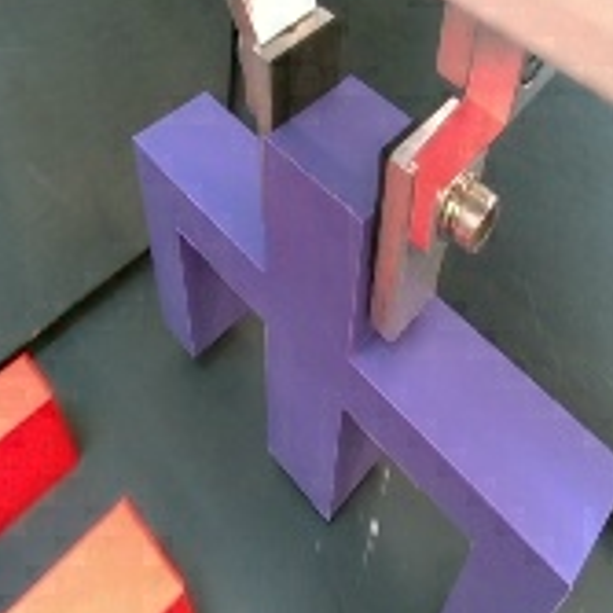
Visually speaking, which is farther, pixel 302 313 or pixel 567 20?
pixel 302 313

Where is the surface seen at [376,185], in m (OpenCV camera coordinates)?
(0.015, -0.020, 0.127)

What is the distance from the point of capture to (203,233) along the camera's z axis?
17.8 cm

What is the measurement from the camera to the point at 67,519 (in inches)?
7.87

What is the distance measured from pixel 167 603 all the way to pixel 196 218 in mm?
84

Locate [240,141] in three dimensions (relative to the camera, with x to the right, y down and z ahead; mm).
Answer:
(-21, -40, 191)

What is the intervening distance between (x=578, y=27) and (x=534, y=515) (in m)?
0.087

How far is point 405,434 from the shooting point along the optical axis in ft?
0.458

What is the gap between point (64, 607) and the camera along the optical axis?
0.152 m

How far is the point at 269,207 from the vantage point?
0.476 ft

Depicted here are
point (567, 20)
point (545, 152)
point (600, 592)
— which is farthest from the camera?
point (545, 152)

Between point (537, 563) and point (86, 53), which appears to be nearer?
point (537, 563)

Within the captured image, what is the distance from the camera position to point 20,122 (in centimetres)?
23.9

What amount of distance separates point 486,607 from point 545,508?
0.031 meters

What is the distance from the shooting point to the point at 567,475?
0.131 m

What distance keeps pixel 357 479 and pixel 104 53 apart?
0.180 m

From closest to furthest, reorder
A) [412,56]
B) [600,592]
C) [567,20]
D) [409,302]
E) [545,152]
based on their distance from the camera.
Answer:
1. [567,20]
2. [409,302]
3. [600,592]
4. [545,152]
5. [412,56]

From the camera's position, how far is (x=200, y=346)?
22.7 cm

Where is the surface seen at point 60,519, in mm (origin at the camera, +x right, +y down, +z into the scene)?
(-87, 57, 200)

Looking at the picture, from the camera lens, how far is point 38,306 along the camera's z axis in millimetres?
237

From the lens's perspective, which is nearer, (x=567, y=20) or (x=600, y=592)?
(x=567, y=20)

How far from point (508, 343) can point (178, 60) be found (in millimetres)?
180
